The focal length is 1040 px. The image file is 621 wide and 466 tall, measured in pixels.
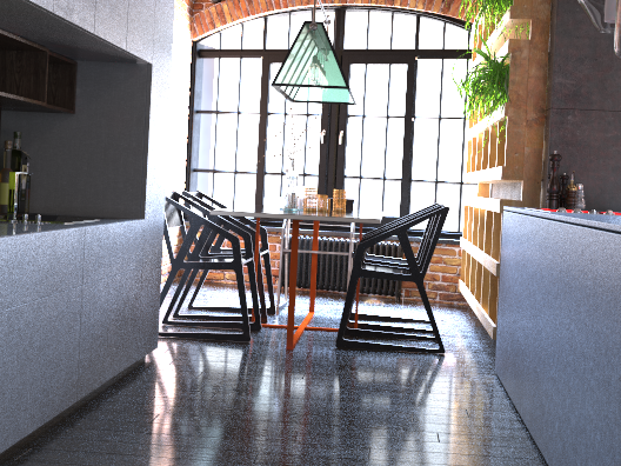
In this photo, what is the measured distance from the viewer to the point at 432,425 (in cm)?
403

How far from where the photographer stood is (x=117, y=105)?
483cm

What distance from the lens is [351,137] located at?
45740 millimetres

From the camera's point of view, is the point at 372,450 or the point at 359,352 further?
the point at 359,352

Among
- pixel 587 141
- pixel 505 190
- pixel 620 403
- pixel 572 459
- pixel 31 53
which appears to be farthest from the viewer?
pixel 505 190

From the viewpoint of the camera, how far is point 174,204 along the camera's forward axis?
5.87 meters

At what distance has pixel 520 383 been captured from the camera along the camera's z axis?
14.0 ft

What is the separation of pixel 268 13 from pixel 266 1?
106mm

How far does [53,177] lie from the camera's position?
487 cm

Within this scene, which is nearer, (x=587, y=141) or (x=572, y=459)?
(x=572, y=459)

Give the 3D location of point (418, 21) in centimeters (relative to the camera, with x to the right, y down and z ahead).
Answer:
(89, -174, 854)

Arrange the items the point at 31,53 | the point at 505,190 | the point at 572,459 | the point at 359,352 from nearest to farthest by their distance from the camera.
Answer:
the point at 572,459 → the point at 31,53 → the point at 359,352 → the point at 505,190

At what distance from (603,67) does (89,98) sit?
2510 mm

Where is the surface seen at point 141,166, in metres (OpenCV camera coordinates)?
(-0.78, -0.31, 4.83)

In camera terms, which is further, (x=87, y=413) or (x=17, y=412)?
(x=87, y=413)

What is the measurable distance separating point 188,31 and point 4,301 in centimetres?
628

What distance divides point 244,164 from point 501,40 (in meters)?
39.7

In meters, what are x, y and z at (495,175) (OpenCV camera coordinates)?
(1.01, -0.31, 5.64)

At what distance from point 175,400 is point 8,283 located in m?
1.27

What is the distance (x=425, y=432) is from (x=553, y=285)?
787 millimetres

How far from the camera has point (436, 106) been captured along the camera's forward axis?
4546 centimetres

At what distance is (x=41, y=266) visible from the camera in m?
3.44

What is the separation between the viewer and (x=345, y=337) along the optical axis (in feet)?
20.5
